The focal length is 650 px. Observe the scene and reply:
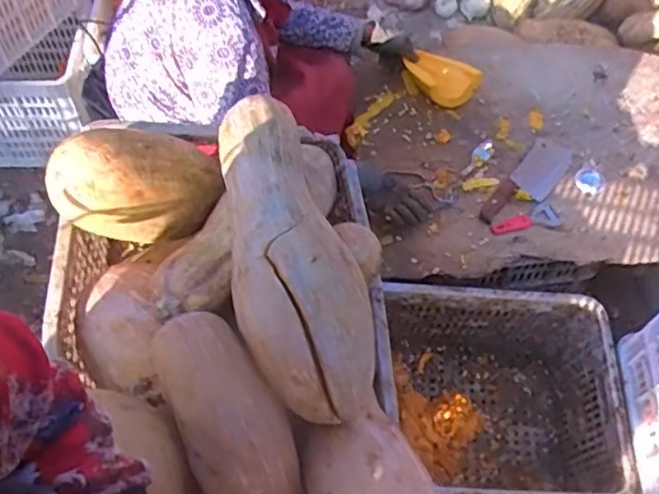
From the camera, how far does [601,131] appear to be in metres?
1.478

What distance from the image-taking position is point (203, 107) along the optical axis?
108.6 cm

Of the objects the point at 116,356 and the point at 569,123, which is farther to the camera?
the point at 569,123

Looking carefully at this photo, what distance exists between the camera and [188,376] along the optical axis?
2.075ft

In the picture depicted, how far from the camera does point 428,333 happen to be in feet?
4.317

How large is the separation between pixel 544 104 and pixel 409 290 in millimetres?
632

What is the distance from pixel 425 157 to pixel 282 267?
784 millimetres

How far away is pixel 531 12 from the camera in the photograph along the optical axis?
2161 millimetres

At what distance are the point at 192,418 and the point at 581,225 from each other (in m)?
0.936

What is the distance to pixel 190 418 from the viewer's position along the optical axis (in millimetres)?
631

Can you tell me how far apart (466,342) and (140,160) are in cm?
85.7

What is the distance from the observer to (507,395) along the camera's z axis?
1.333 metres

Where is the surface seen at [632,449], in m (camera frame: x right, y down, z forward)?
(0.494, 0.330, 1.058)

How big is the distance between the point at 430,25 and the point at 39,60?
1371 mm

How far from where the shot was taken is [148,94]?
3.573 ft

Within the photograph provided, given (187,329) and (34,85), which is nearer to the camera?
(187,329)

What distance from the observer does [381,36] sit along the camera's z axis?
4.769 ft

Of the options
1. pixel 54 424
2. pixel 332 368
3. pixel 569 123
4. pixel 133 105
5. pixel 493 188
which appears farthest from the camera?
pixel 569 123

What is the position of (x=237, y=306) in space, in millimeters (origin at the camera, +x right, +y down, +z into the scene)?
(-95, 62, 669)

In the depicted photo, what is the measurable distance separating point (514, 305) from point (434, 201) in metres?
0.249

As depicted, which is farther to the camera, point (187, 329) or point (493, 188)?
point (493, 188)

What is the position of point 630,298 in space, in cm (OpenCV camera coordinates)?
(70.8, 12.1, 152.5)

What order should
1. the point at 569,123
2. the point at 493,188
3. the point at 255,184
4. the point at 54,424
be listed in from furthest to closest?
the point at 569,123 > the point at 493,188 > the point at 255,184 > the point at 54,424
